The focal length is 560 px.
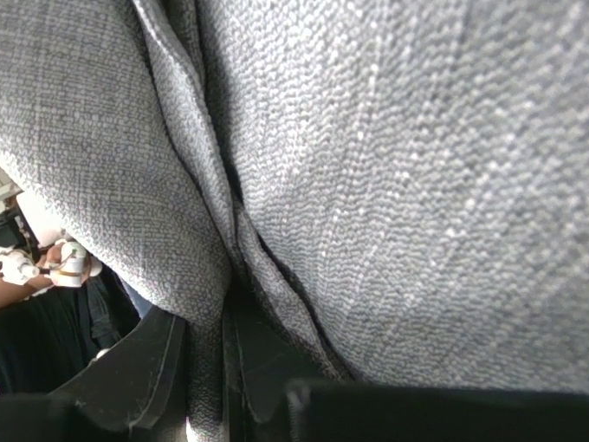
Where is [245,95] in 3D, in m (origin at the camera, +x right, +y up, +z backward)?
(-0.009, 0.022, -0.099)

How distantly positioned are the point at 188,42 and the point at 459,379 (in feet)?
0.243

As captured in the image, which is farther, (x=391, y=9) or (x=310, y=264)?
(x=310, y=264)

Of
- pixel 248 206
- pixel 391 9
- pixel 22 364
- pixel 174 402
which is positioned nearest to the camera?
pixel 391 9

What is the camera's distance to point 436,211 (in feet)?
0.246

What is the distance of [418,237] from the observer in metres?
0.079

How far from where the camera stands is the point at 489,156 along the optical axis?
0.065 m

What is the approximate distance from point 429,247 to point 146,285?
0.058 metres

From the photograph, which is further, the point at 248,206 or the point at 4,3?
the point at 248,206

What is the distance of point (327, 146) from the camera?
86mm

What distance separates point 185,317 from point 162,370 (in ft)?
0.099

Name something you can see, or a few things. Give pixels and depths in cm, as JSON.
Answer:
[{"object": "napkin", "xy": [465, 112], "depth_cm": 6.5}]

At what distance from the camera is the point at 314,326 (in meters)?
0.116

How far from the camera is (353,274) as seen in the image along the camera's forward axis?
0.095m

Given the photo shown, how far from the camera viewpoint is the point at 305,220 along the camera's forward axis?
100 mm

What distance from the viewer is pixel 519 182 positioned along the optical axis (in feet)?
0.211

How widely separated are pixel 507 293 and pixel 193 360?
67 mm

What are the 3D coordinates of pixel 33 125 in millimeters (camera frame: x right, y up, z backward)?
(-48, 18, -96)
